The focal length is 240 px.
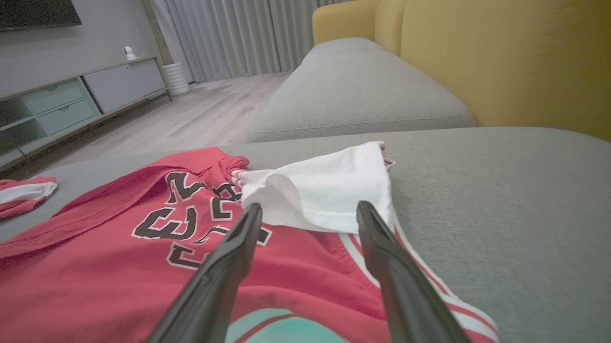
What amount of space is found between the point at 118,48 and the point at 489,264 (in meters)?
3.392

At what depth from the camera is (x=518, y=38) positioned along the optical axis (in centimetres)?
40.6

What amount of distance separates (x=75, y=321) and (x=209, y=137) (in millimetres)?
1556

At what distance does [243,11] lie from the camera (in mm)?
3051

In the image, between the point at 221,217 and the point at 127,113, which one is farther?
the point at 127,113

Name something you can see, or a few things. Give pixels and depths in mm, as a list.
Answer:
- yellow backrest (500, 57): 452 mm
- garment (95, 267): 189 mm
- white sleeve (330, 190): 193 mm

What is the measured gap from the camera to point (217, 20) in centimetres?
314.8

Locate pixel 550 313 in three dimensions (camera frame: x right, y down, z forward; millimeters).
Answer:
(144, 72, 131)

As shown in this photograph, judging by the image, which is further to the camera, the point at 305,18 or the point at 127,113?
the point at 305,18

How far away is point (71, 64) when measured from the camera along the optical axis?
1.933 meters

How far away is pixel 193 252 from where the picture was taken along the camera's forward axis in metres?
0.181

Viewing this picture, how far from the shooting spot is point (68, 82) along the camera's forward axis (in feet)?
5.494

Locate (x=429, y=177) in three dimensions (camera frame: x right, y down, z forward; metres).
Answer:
(0.128, -0.013, 0.243)

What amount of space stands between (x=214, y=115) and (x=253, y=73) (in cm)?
185.0

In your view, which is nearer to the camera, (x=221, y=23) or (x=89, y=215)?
(x=89, y=215)

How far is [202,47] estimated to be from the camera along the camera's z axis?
3.371 metres

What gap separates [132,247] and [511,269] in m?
0.286

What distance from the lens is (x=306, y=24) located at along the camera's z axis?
119.97 inches
